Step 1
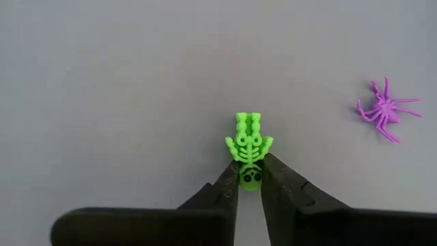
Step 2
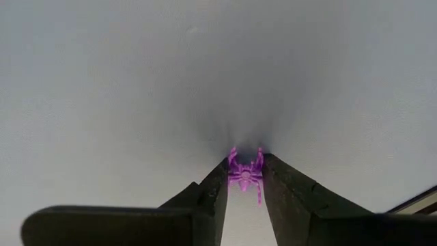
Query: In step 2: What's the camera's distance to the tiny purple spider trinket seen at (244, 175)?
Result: ~10.8 cm
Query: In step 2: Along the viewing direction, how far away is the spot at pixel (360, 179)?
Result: ~11.9 cm
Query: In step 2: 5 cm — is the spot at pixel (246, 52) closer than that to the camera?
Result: no
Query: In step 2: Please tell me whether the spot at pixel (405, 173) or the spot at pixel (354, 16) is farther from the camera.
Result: the spot at pixel (405, 173)
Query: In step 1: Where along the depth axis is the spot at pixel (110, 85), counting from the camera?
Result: ~9.5 cm
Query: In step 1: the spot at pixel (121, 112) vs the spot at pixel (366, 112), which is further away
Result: the spot at pixel (366, 112)
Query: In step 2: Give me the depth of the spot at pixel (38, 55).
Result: ~9.1 cm
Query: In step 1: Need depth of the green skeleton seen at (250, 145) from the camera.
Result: ~9.7 cm
